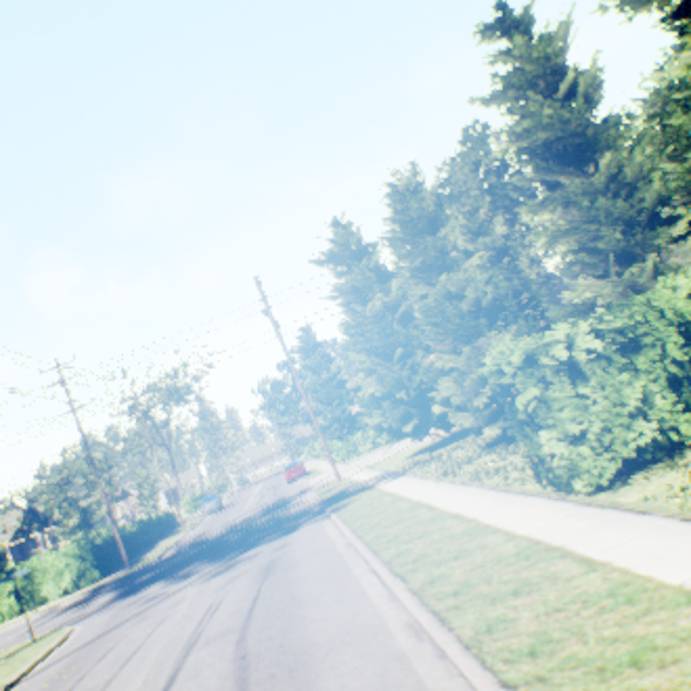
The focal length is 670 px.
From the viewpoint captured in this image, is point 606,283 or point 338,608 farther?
point 606,283

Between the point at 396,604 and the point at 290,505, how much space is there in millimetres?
25308

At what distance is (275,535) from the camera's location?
24.3 meters

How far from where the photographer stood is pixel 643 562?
751 cm

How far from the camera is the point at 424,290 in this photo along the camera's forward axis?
23.3 meters

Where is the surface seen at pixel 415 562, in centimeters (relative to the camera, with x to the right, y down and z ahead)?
(110, 361, 1144)

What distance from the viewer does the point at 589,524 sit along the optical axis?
9692mm

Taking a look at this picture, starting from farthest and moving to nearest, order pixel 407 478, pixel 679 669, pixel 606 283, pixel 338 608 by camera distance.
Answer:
pixel 407 478 → pixel 606 283 → pixel 338 608 → pixel 679 669

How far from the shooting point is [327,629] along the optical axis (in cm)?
999

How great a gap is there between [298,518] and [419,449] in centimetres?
1129

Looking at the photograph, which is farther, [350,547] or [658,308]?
[350,547]

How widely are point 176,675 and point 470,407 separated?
13.8 metres

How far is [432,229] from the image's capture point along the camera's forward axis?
23936 millimetres

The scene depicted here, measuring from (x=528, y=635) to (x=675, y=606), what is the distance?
134 cm

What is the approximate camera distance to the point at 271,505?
39706mm

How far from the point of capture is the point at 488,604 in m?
8.04

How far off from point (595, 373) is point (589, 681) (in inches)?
282

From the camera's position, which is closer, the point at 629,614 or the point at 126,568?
the point at 629,614

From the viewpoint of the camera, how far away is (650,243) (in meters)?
18.6

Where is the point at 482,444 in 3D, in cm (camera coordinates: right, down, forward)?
(502, 375, 2609)

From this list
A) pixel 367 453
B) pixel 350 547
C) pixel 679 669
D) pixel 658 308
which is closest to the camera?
pixel 679 669

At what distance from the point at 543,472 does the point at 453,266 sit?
39.9ft

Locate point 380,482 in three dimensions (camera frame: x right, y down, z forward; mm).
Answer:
(1198, 5360, 26621)
